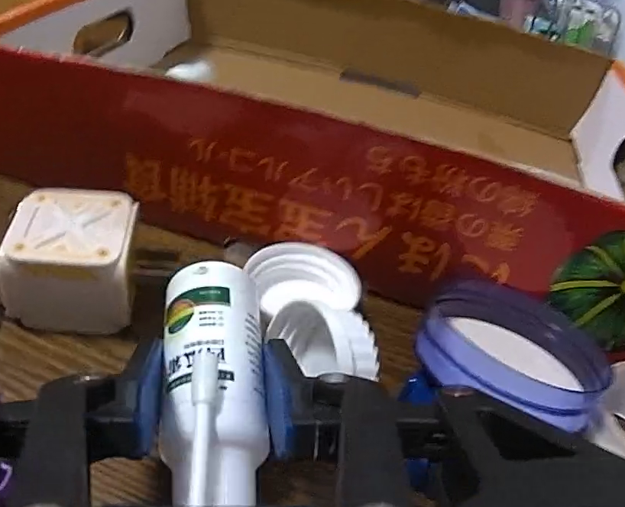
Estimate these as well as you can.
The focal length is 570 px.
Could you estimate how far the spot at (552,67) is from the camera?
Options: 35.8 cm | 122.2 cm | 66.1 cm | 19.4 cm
35.8 cm
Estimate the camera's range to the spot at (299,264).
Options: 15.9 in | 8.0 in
8.0 in
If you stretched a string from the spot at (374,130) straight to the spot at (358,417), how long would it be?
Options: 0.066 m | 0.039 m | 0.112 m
0.112 m
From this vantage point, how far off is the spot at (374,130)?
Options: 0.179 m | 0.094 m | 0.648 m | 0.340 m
0.179 m
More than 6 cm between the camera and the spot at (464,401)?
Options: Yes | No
Yes
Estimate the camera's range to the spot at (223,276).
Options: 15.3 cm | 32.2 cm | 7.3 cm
15.3 cm
